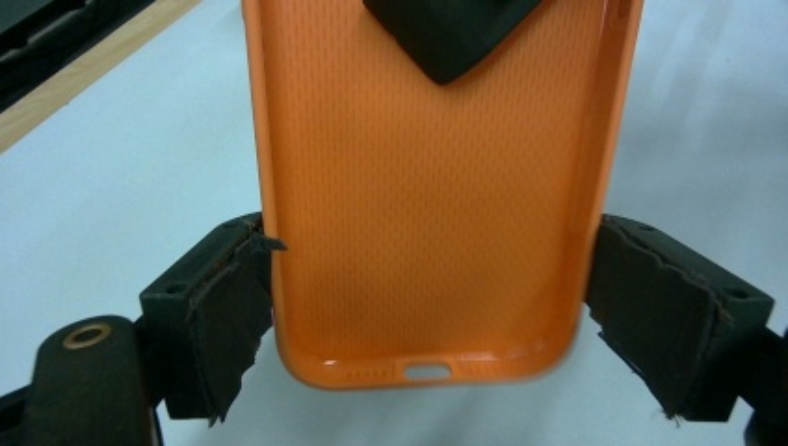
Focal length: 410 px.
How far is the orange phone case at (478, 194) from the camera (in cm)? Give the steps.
True size ≈ 7.3 cm
Edge pixels: (262, 194), (603, 194)
Size in pixels = 603 - 262 = 341 px
Distance = focal length × true size / size in pixels = 410 × 7.3 / 341 = 8.8 cm
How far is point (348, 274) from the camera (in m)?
0.095
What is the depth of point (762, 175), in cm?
20.6
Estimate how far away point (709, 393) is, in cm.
6.3
